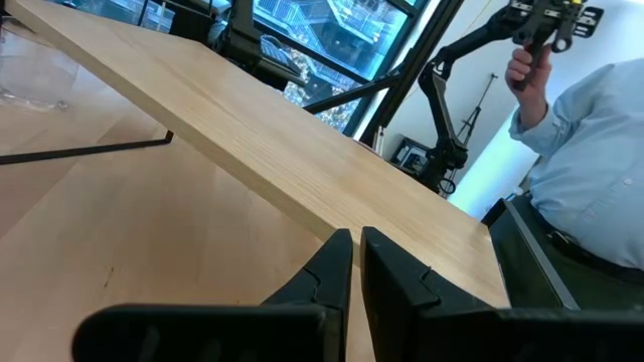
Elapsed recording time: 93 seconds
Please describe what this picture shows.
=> The picture shows a tilted view past black gripper fingers toward a pale wooden board above a wooden surface, with black mechanical arms, a window and a person in a light blue shirt in the background.
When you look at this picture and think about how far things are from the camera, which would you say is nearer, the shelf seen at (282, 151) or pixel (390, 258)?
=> pixel (390, 258)
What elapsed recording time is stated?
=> The stated elapsed recording time is 93 seconds.
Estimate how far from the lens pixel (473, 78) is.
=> 3011 mm
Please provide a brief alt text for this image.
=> Gripper view of a wooden board and robotic arms
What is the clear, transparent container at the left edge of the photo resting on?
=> The clear container is resting on a light wooden surface.
